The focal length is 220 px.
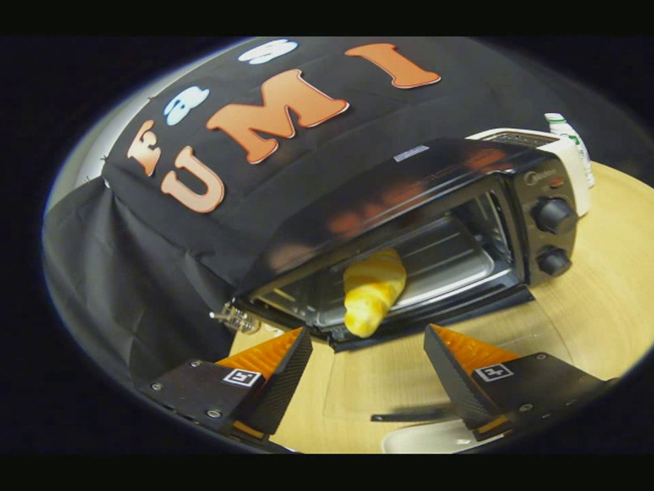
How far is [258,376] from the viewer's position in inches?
3.11

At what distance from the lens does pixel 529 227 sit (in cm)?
12.3

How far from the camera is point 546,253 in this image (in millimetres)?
133

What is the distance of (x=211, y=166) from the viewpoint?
0.773 meters

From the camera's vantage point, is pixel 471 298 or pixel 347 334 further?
pixel 347 334

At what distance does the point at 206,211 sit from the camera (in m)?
0.923

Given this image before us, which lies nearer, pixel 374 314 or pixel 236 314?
pixel 374 314

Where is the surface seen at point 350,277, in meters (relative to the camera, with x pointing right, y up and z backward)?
(0.029, -0.045, -0.273)

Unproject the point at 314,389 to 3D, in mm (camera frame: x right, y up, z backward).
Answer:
(-34, -278, -307)

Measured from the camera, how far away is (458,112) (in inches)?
19.80

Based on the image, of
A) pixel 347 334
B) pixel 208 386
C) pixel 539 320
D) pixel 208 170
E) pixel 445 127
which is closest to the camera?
pixel 208 386

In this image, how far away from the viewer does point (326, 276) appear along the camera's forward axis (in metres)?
0.395

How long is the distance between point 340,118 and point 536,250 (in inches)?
27.06

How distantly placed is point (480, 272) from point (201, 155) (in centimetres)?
98.7

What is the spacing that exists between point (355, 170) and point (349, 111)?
0.239 meters

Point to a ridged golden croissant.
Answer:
(372, 289)

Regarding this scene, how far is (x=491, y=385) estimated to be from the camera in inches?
2.00

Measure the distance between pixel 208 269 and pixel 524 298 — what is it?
1.289 meters
